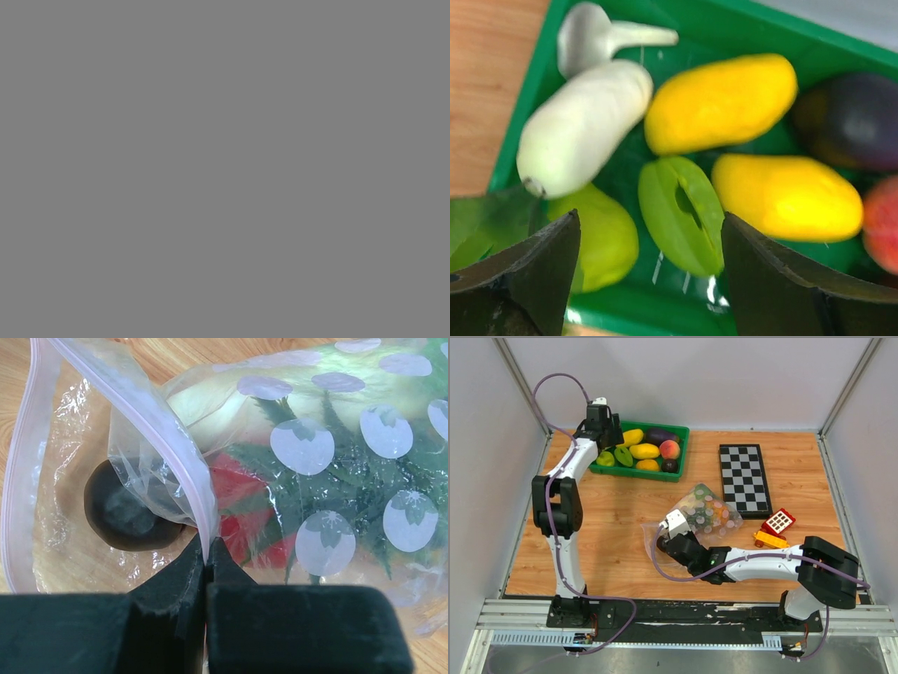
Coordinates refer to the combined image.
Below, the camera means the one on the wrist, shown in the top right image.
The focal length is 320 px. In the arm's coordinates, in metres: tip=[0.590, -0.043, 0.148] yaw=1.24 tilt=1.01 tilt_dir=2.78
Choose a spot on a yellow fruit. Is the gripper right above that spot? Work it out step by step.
Yellow fruit: pixel (719, 104)
Going straight down, the gripper lands at: (643, 219)
Offset right in the image: about 0.051 m
Offset up in the image: about 0.081 m
Image right, in the arm's axes = (cos(yaw), sin(yaw)) = (cos(1.24), sin(1.24)) = (0.325, 0.946)
Image up, in the arm's axes = (-sin(yaw), cos(yaw)) = (-0.946, 0.325)
Move = offset right * image right + offset up * image up = 0.051 * (0.325, 0.946) + 0.081 * (-0.946, 0.325) = (-0.060, 0.075) m
Target = tip + move = (0.590, -0.043) + (-0.060, 0.075) = (0.530, 0.032) m
Distance to move = sqrt((-0.060)^2 + 0.075^2) = 0.096 m
Lined up (within 0.02 m)? 0.096 >= 0.02, so no
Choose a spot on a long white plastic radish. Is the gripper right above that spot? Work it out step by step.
Long white plastic radish: pixel (582, 126)
Going straight down, the gripper lands at: (643, 219)
Offset right in the image: about -0.040 m
Offset up in the image: about 0.055 m
Image right, in the arm's axes = (cos(yaw), sin(yaw)) = (cos(1.24), sin(1.24)) = (0.325, 0.946)
Image up, in the arm's axes = (-sin(yaw), cos(yaw)) = (-0.946, 0.325)
Move = offset right * image right + offset up * image up = -0.040 * (0.325, 0.946) + 0.055 * (-0.946, 0.325) = (-0.065, -0.020) m
Target = tip + move = (0.590, -0.043) + (-0.065, -0.020) = (0.525, -0.063) m
Distance to move = sqrt((-0.065)^2 + (-0.020)^2) = 0.068 m
Lined up (within 0.02 m)? 0.068 >= 0.02, so no
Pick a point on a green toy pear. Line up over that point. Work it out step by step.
Green toy pear: pixel (607, 238)
Going straight down, the gripper lands at: (643, 219)
Offset right in the image: about -0.023 m
Offset up in the image: about -0.013 m
Image right, in the arm's axes = (cos(yaw), sin(yaw)) = (cos(1.24), sin(1.24)) = (0.325, 0.946)
Image up, in the arm's axes = (-sin(yaw), cos(yaw)) = (-0.946, 0.325)
Move = offset right * image right + offset up * image up = -0.023 * (0.325, 0.946) + (-0.013) * (-0.946, 0.325) = (0.005, -0.026) m
Target = tip + move = (0.590, -0.043) + (0.005, -0.026) = (0.595, -0.069) m
Distance to move = sqrt(0.005^2 + (-0.026)^2) = 0.026 m
Lined up to begin with (within 0.02 m)? 0.026 >= 0.02, so no
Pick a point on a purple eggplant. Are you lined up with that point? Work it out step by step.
Purple eggplant: pixel (876, 123)
Going straight down, the gripper lands at: (643, 219)
Offset right in the image: about 0.157 m
Offset up in the image: about 0.068 m
Image right, in the arm's axes = (cos(yaw), sin(yaw)) = (cos(1.24), sin(1.24)) = (0.325, 0.946)
Image up, in the arm's axes = (-sin(yaw), cos(yaw)) = (-0.946, 0.325)
Move = offset right * image right + offset up * image up = 0.157 * (0.325, 0.946) + 0.068 * (-0.946, 0.325) = (-0.013, 0.171) m
Target = tip + move = (0.590, -0.043) + (-0.013, 0.171) = (0.577, 0.128) m
Distance to move = sqrt((-0.013)^2 + 0.171^2) = 0.171 m
Lined up (within 0.02 m)? 0.171 >= 0.02, so no
